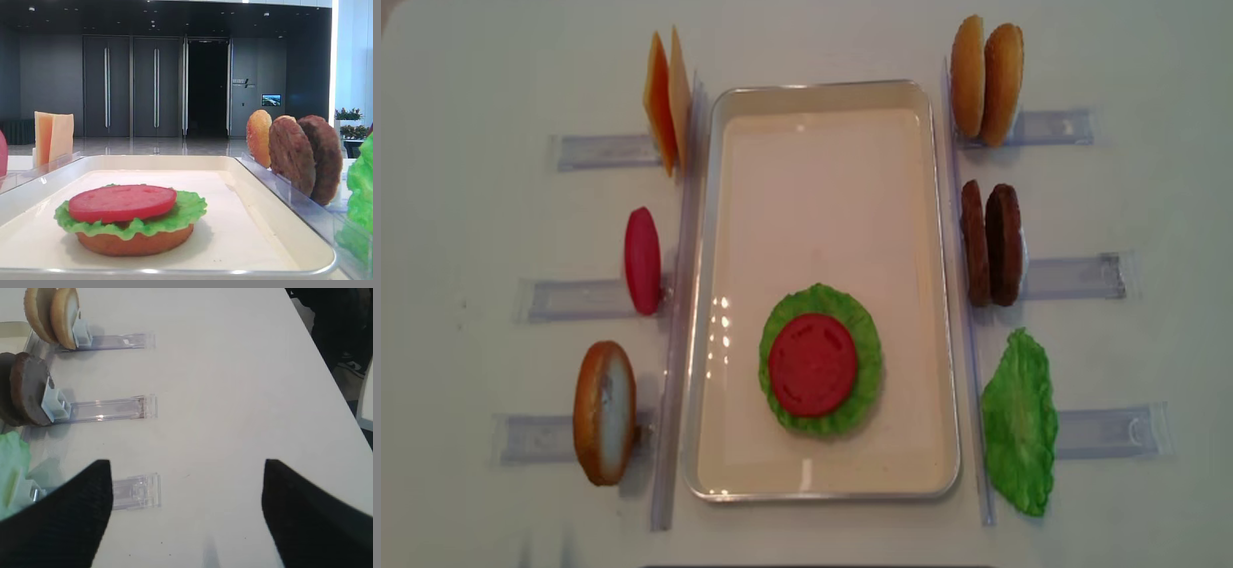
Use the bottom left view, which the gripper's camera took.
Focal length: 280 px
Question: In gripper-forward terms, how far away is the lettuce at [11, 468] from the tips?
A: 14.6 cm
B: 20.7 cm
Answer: A

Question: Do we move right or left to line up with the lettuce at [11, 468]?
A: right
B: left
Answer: B

